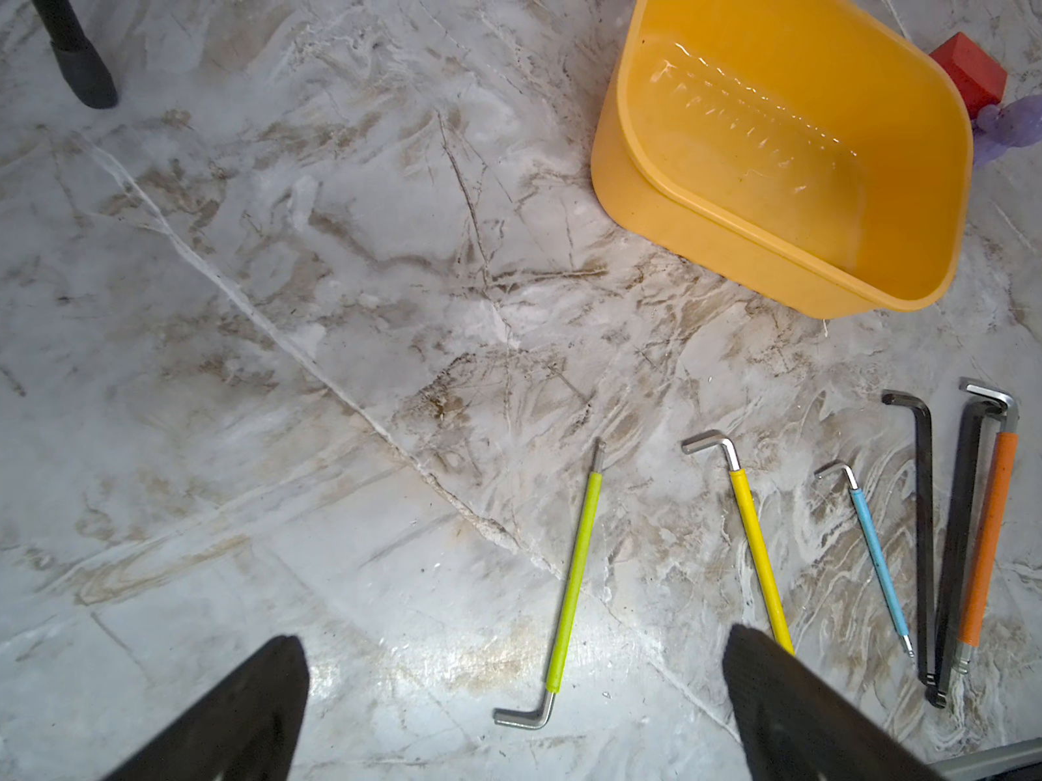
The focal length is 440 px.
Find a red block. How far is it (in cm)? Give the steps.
Position in the image: (973, 69)
Edge pixels: (951, 37), (994, 104)
Size in the image = √((994 - 951)² + (104 - 37)²) = 80 px
Physical size ≈ 6.0 cm
Distance from the camera = focal length · physical size / size in the image = 440 · 6.0 / 80 = 33.0 cm
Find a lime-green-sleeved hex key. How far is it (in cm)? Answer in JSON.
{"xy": [530, 720], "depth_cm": 25.6}
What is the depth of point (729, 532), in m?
0.297
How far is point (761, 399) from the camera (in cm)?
31.1
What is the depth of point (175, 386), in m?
0.224
